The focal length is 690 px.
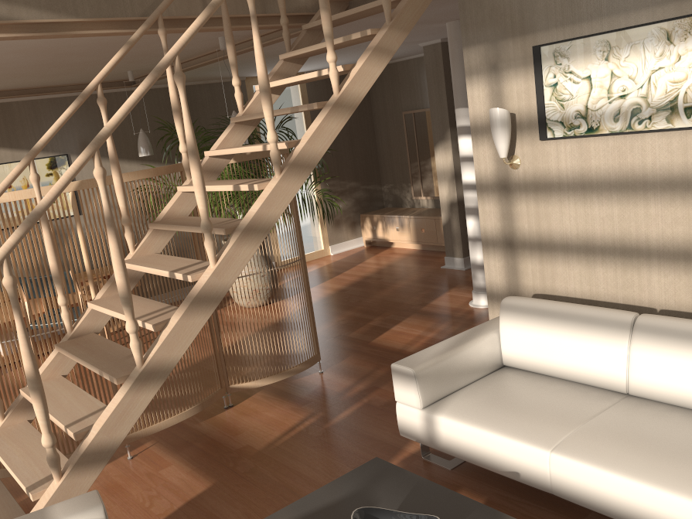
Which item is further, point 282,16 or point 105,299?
point 282,16

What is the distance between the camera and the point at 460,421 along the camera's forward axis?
3091 millimetres

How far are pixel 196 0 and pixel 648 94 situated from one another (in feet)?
8.37

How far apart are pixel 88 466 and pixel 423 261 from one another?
576 centimetres

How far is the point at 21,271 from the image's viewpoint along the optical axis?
11.9 feet

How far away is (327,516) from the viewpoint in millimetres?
2625

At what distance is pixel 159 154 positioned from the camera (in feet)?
24.9

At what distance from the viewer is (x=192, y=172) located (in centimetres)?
297

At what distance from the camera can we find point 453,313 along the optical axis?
593cm

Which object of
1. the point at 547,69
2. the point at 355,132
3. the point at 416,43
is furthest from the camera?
the point at 355,132

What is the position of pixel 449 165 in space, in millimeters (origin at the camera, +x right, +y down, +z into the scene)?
(1091, -994, 7253)

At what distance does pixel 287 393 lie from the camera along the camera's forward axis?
468cm

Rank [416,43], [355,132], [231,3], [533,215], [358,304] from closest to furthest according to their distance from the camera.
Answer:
[533,215], [231,3], [358,304], [416,43], [355,132]

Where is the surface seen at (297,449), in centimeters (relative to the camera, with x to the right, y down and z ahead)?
(-27, 107, 384)

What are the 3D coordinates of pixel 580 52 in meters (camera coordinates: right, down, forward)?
(1.15, -1.02, 3.40)

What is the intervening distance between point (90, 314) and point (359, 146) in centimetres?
627

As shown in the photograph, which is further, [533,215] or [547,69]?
[533,215]

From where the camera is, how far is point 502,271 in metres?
4.12

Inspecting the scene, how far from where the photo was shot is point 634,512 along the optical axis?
247 centimetres

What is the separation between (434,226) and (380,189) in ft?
5.31

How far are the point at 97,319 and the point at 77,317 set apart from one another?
0.62 feet

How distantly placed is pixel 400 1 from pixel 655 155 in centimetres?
156
